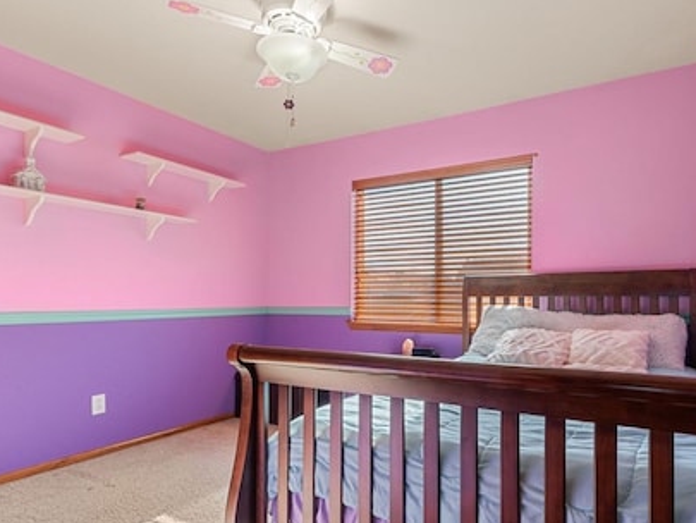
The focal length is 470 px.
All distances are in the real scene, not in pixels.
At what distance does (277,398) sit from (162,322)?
231cm

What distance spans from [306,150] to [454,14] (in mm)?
2081

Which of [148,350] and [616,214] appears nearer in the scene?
[616,214]

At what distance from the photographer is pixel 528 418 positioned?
1.33 meters

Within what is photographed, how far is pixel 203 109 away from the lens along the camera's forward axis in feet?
11.2

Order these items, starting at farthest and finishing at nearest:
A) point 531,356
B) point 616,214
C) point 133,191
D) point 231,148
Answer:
point 231,148 → point 133,191 → point 616,214 → point 531,356

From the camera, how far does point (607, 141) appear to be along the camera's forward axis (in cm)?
266

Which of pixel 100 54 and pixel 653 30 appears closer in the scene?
pixel 653 30

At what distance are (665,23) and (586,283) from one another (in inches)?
52.2

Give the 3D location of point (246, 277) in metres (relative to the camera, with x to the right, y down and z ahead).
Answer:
(-0.81, 0.15, 4.06)

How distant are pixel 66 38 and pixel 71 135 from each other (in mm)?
491

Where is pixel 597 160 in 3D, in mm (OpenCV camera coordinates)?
(1507, -602, 2700)

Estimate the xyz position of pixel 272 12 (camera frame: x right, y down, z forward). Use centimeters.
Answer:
(-28, -96, 197)

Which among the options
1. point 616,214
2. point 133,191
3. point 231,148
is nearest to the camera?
point 616,214

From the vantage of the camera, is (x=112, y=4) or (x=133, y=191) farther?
(x=133, y=191)

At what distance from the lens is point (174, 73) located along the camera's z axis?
9.46 ft

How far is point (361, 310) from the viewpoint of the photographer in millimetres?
3703

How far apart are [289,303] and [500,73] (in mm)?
2436

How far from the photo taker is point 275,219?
421 cm

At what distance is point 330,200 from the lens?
12.7ft

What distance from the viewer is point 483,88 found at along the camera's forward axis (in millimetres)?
2854

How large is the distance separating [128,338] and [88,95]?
1488 millimetres

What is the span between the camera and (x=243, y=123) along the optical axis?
3.62m
